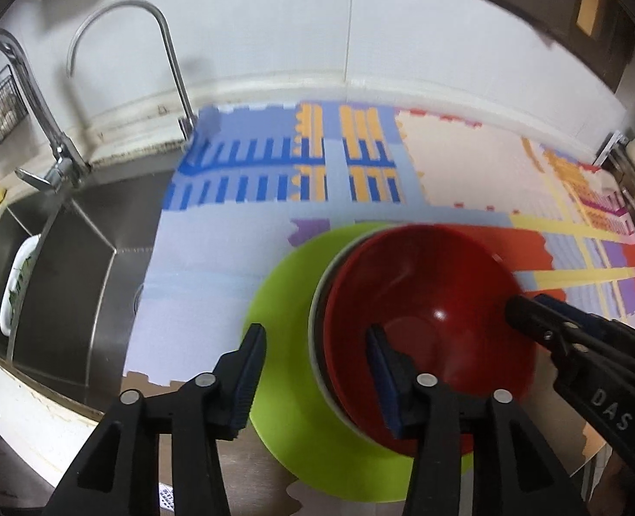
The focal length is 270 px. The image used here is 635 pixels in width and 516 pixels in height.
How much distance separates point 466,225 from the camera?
251mm

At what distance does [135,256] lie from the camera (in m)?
0.26

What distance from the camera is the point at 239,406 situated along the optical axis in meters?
0.07

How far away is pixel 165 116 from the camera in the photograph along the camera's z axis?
1.090 feet

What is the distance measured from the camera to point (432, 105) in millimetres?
344

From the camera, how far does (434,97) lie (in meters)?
0.33

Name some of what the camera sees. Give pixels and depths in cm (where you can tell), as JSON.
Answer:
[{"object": "grey bowl", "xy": [319, 314]}, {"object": "red bowl", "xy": [430, 314], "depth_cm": 15.6}, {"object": "lime plate", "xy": [284, 297], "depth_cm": 18.3}]

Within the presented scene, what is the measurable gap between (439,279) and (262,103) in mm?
344

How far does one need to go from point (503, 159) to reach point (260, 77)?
392 mm

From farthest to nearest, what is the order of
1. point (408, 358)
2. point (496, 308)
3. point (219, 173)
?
1. point (219, 173)
2. point (496, 308)
3. point (408, 358)

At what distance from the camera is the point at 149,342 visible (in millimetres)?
185

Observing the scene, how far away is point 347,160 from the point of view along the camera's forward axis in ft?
0.96

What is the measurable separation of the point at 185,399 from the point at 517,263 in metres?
0.31

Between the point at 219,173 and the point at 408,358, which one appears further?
the point at 219,173

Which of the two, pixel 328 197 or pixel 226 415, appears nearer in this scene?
pixel 226 415

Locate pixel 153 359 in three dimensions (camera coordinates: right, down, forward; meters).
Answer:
(-0.135, 0.083, 0.177)

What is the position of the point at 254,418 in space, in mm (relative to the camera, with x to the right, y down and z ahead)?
(-38, 98, 137)

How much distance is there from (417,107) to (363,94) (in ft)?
0.29
